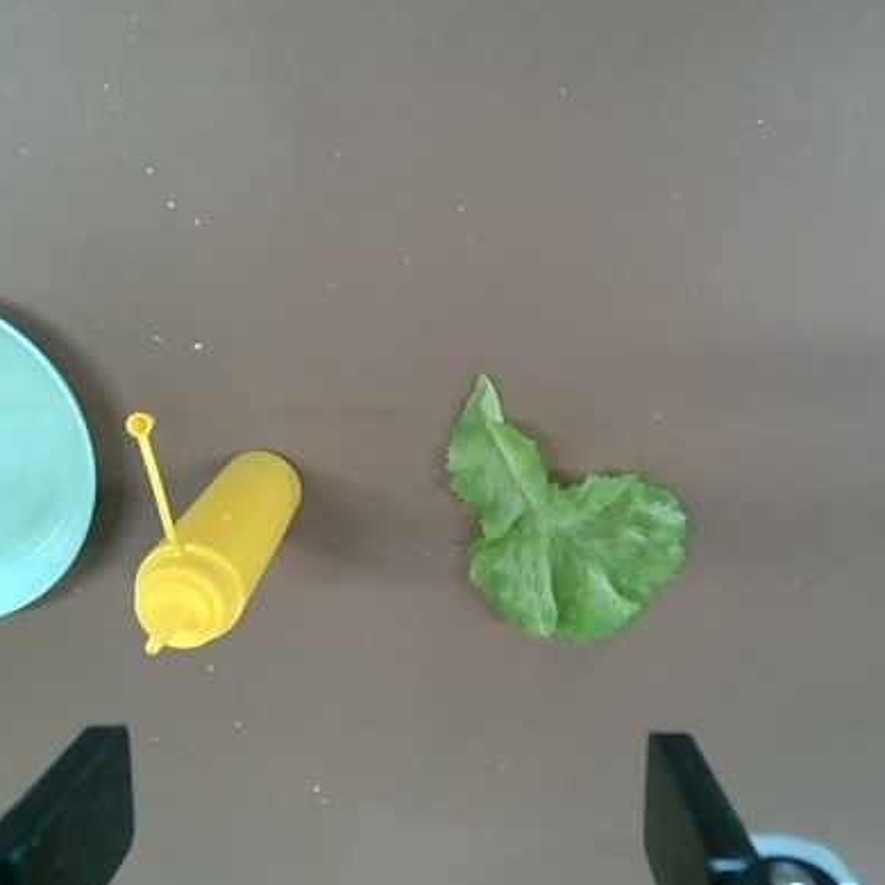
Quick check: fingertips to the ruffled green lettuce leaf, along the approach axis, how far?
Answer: Approx. 33.9 cm.
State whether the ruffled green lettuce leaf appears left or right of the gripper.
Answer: Right.
